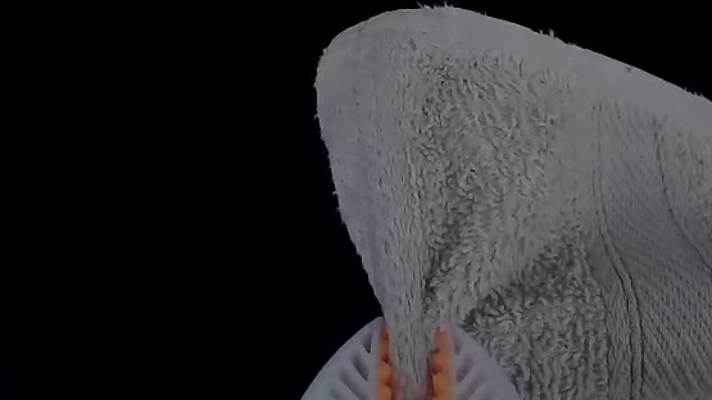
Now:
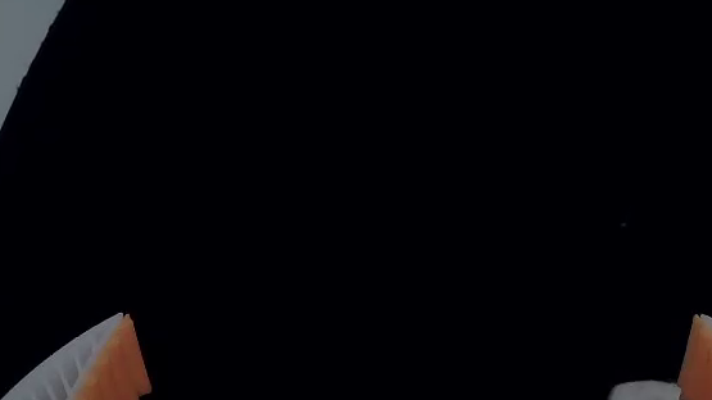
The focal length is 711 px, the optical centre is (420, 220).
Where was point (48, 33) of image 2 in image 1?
out of view
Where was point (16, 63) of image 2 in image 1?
out of view
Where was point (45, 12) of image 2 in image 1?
out of view
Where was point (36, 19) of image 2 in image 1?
out of view
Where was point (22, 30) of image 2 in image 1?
out of view
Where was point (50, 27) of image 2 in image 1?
out of view
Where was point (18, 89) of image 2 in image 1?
out of view
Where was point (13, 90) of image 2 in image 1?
out of view
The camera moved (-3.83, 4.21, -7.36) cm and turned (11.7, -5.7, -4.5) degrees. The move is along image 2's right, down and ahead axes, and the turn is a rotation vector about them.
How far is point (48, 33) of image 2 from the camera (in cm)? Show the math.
Match in image 1: out of view, so can't triangulate
Estimated depth ≈ 38.4 cm
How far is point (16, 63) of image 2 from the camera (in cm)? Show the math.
Match in image 1: out of view, so can't triangulate
Estimated depth ≈ 38.5 cm
